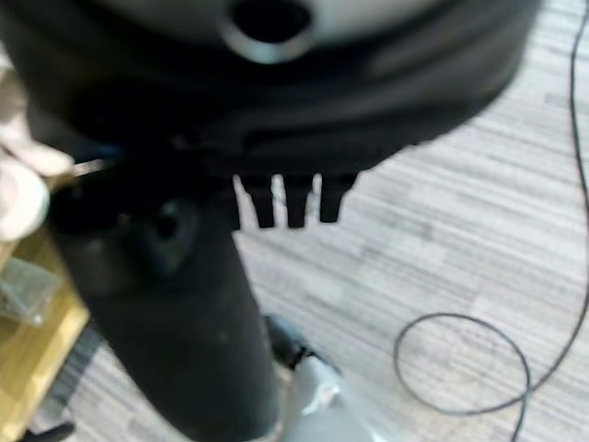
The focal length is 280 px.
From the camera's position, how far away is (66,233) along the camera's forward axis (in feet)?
0.21

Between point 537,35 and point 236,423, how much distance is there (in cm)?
86.0

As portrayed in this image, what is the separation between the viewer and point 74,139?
0.214 ft

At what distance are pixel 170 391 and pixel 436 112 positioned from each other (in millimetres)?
114

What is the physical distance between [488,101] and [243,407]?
132 millimetres

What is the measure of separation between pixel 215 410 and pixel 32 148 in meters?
0.41

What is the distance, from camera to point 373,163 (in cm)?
7.4

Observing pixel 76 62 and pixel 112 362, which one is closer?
pixel 76 62

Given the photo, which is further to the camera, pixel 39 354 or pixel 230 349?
pixel 39 354

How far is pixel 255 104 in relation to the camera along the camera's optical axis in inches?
2.11

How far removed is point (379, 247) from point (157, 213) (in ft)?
1.66

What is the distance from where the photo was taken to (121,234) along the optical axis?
6.6 cm

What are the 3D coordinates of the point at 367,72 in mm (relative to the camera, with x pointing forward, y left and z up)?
(54, -14, 31)

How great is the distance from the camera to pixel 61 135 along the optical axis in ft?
0.21

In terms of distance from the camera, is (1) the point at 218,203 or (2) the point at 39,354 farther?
(2) the point at 39,354

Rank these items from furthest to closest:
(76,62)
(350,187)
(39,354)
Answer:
1. (39,354)
2. (350,187)
3. (76,62)

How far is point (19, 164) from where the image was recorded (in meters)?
0.34

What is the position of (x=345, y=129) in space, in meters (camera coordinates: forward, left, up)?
(0.060, -0.011, 0.022)

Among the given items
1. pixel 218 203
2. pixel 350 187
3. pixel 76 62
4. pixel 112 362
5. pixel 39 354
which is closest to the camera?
pixel 76 62

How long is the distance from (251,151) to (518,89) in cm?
72.1

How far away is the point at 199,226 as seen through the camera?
0.265 ft

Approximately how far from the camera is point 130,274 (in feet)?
0.23

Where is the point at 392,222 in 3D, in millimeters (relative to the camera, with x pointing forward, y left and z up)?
(541, -192, 16)
